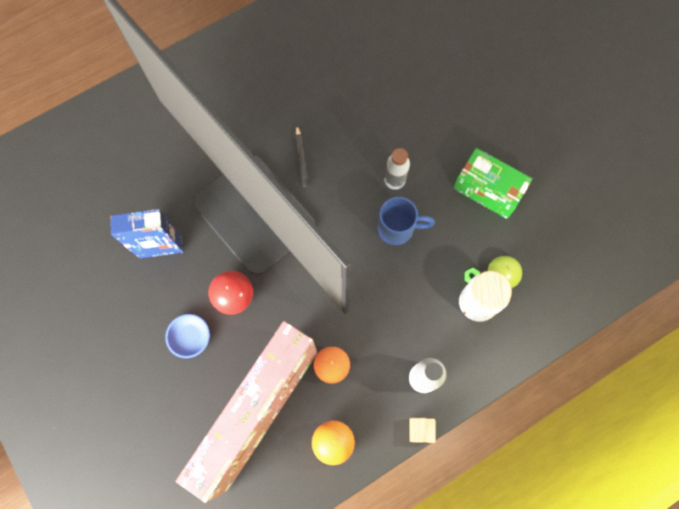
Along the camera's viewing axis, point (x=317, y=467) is 1.187 m out.
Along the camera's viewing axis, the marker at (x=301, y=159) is 1.333 m out.
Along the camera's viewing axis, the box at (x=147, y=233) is 1.157 m out.
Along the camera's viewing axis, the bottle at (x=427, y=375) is 1.080 m out.
